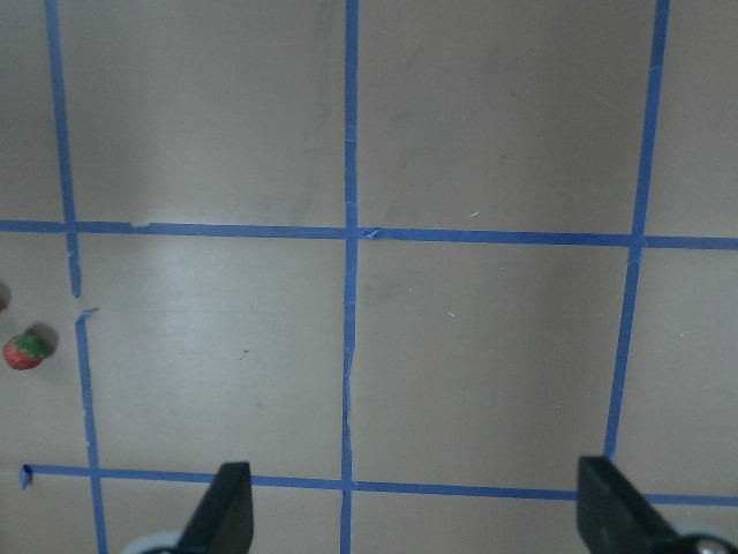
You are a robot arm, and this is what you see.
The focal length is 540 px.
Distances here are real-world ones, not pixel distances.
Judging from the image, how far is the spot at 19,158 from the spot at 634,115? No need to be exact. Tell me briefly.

I get 51 cm.

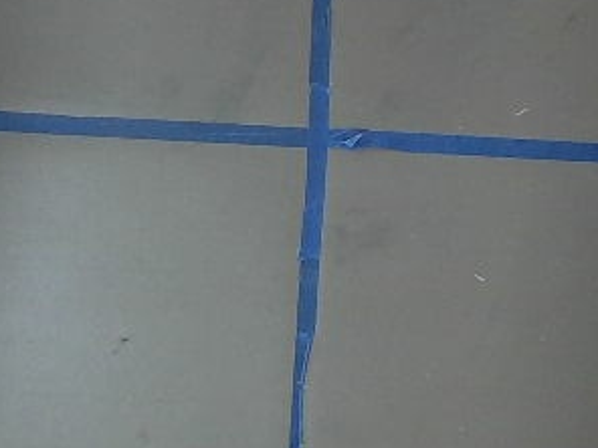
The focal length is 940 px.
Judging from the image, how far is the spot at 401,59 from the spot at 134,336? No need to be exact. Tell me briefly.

I get 20 cm.

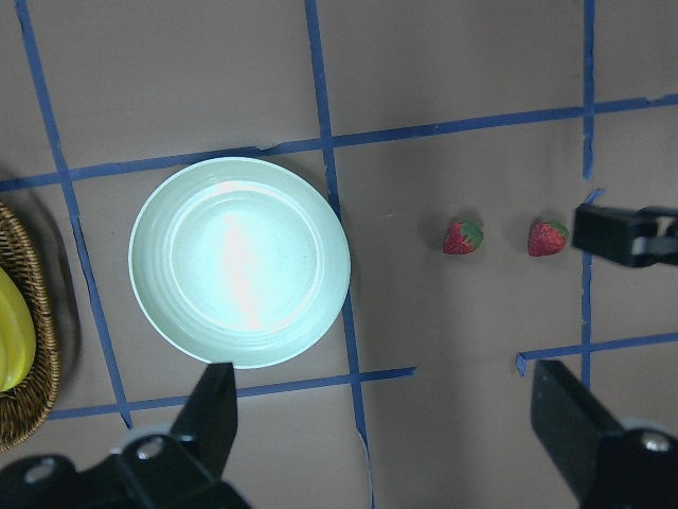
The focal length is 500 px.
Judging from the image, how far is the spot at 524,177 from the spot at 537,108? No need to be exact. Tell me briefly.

I get 6 cm.

